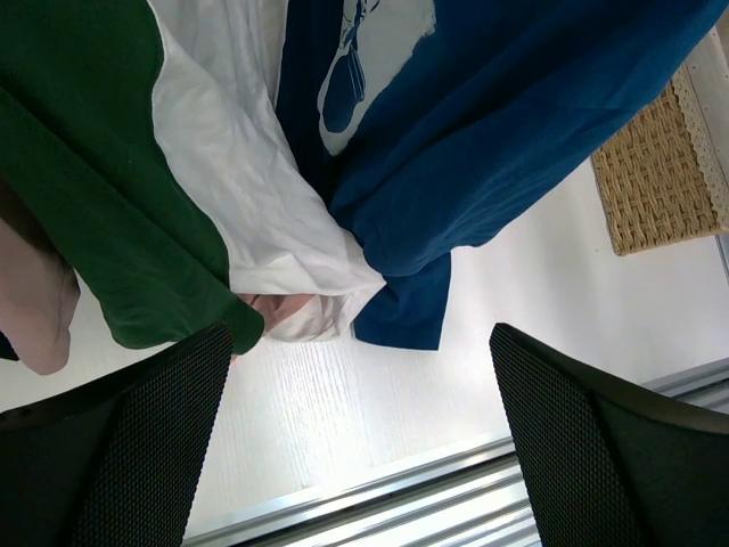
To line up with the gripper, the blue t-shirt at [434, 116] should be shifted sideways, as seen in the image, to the left.
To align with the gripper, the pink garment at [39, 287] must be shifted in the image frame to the right.
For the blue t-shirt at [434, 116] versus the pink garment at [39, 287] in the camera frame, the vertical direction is up.
